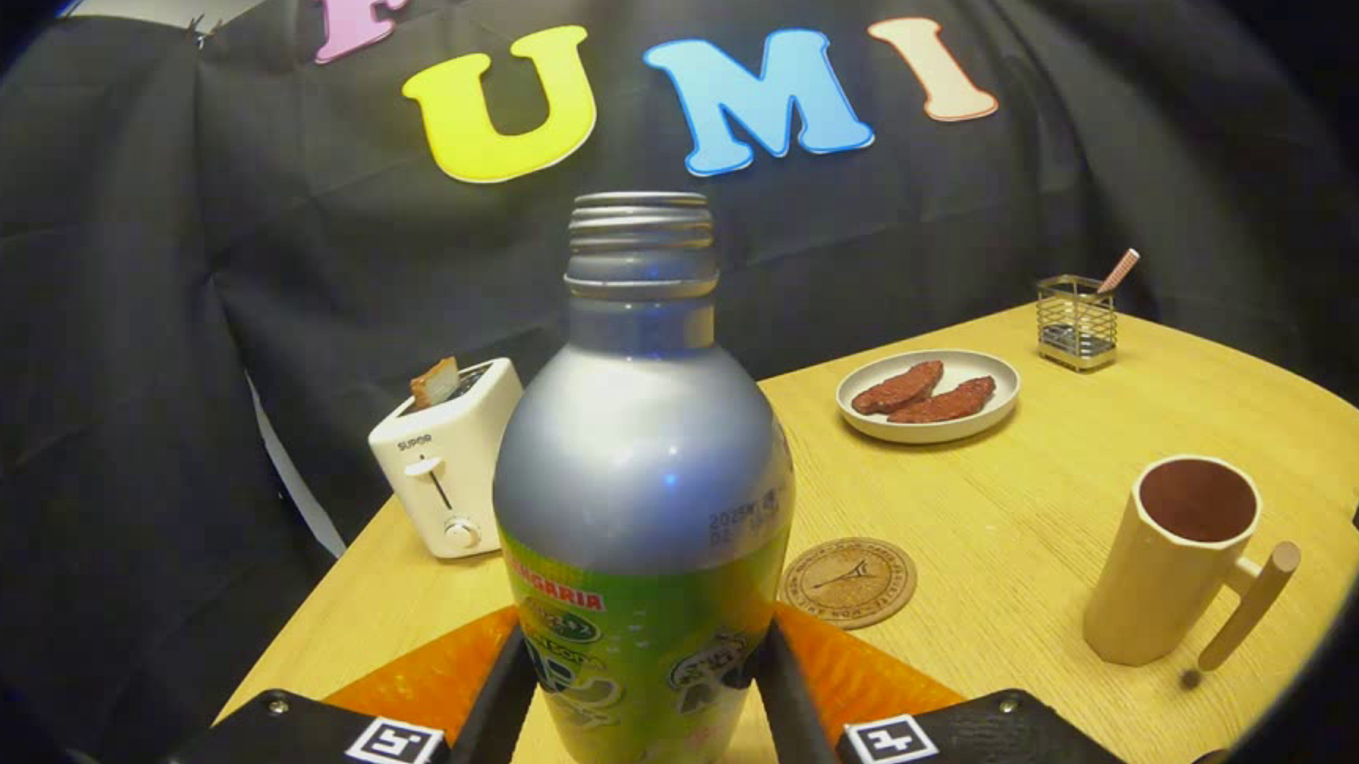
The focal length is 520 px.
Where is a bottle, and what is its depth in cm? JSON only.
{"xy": [644, 511], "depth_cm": 8.4}
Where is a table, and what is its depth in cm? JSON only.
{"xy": [1041, 530], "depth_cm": 26.5}
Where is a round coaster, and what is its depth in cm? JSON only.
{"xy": [849, 580], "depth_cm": 29.2}
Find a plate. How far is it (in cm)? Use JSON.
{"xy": [928, 397], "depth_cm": 48.7}
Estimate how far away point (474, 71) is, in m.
0.615
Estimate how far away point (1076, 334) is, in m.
0.442
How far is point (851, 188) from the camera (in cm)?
69.9
